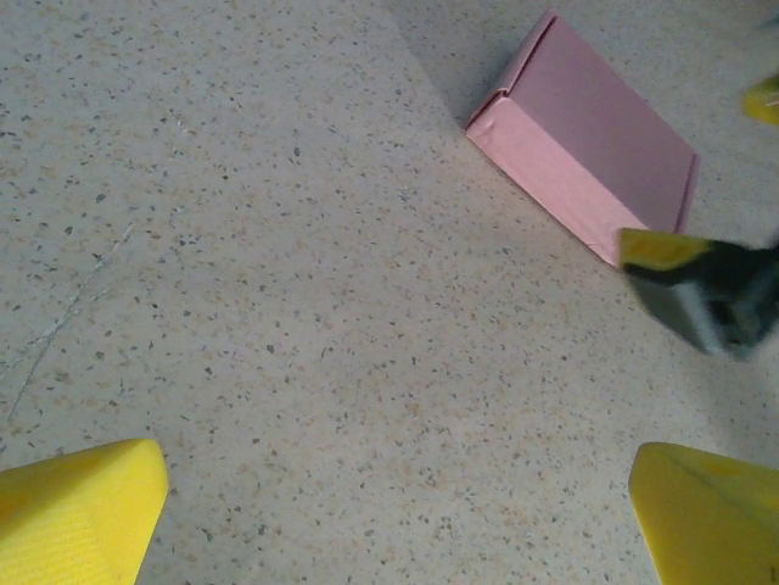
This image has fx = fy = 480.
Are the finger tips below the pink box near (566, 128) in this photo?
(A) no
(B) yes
(B) yes
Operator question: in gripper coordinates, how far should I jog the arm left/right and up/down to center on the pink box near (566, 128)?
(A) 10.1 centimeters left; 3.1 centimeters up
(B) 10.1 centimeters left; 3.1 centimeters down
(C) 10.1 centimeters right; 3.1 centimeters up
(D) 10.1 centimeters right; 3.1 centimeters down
(C) 10.1 centimeters right; 3.1 centimeters up
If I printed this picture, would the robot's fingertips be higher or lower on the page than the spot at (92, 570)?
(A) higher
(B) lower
(A) higher
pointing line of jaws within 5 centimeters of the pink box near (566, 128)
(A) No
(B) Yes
(A) No
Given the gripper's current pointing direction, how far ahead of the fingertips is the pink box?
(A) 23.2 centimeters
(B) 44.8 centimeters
(A) 23.2 centimeters
